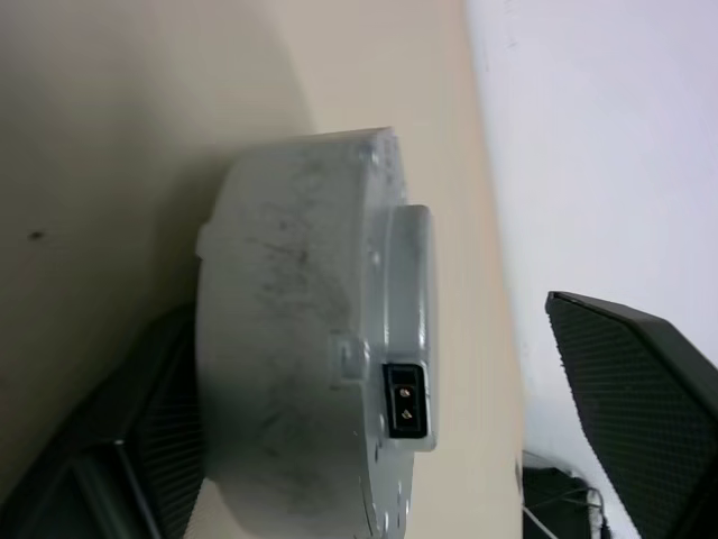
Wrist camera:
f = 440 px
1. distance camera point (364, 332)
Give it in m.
0.07 metres.
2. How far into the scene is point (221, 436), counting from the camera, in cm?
7 centimetres.
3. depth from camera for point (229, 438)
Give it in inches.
3 inches.
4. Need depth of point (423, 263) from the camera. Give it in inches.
3 inches.
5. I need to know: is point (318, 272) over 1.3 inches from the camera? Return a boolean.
True
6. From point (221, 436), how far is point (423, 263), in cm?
5 centimetres.
